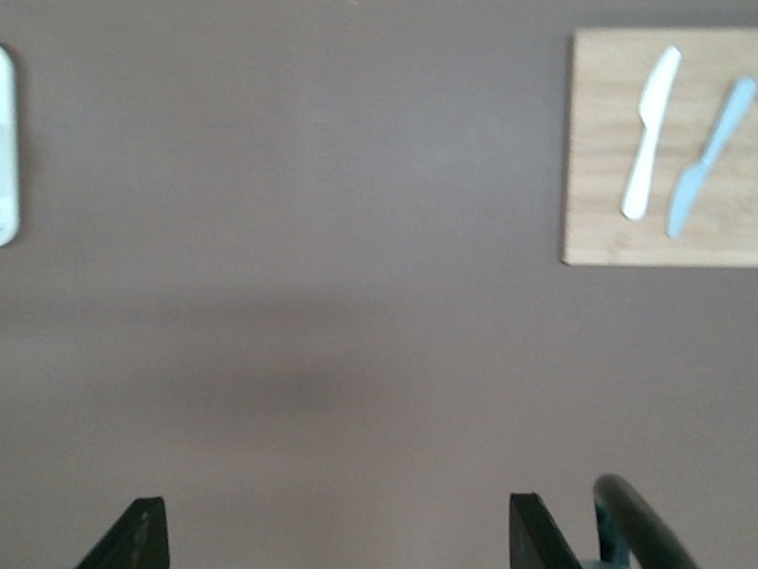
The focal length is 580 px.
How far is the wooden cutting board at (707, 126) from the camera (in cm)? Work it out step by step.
Real size ~ 24.1 cm
Endpoints: (707, 30), (707, 264)
Size in the image = 264 - 30 = 234 px
Distance = focal length * real size / size in the image = 580 * 24.1 / 234 = 59.7 cm
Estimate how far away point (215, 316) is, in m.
0.644
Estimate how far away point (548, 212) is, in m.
0.622
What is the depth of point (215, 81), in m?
0.611
